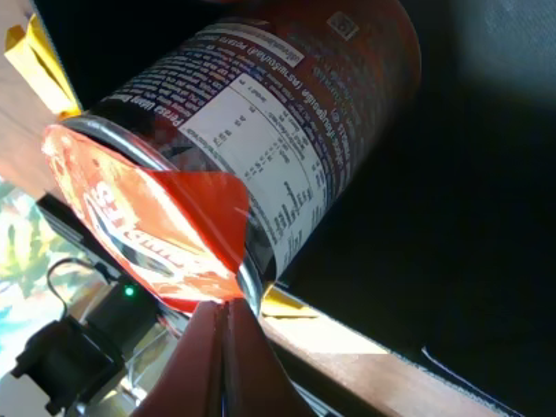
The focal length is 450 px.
Is the can near column 203, row 163 more than 6 in in width? Return JSON. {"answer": false}
What is the length of the can near column 203, row 163 at its widest or tallest, whichever is longer? Use inches. Return JSON. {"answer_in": 4.4}
Quick one: depth of the can near column 203, row 163? Use inches. Return JSON. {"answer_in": 3.9}
